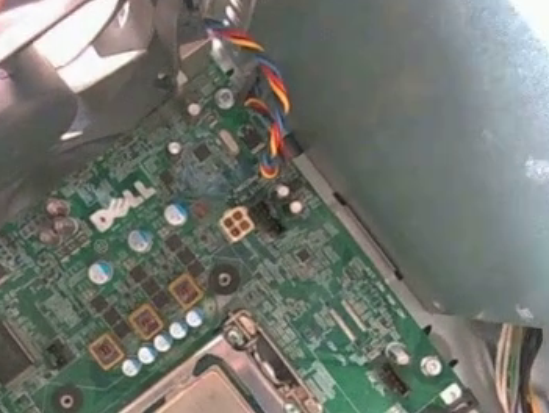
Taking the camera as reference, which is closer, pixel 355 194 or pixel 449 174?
pixel 449 174

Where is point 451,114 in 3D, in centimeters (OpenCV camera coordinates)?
(4.1, -2.1, 15.1)

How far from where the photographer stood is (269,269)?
9.54 inches

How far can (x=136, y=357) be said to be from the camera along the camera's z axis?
227 mm

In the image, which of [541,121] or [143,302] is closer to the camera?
[541,121]

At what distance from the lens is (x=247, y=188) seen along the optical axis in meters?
0.244

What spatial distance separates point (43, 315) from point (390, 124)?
0.143 meters

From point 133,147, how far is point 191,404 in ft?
0.330

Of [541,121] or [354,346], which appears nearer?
[541,121]

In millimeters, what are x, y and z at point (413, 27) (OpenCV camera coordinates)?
(30, -39, 141)

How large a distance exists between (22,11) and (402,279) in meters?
0.199

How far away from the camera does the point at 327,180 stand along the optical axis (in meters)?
0.259

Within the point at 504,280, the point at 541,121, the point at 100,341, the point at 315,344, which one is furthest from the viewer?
the point at 315,344

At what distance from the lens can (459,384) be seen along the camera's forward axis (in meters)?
0.249

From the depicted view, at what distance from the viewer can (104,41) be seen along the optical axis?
17.0 cm

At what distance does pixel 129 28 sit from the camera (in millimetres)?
162

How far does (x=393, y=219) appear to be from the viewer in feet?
0.744

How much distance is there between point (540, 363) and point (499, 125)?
0.547ft

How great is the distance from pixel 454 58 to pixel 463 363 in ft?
0.533

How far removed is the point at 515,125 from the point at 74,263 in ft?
0.534

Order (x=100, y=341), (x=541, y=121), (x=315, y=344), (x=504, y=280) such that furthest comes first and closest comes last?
1. (x=315, y=344)
2. (x=100, y=341)
3. (x=504, y=280)
4. (x=541, y=121)

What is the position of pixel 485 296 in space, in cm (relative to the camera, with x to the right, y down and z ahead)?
(6.7, 2.9, 20.2)

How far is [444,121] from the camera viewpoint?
155 millimetres
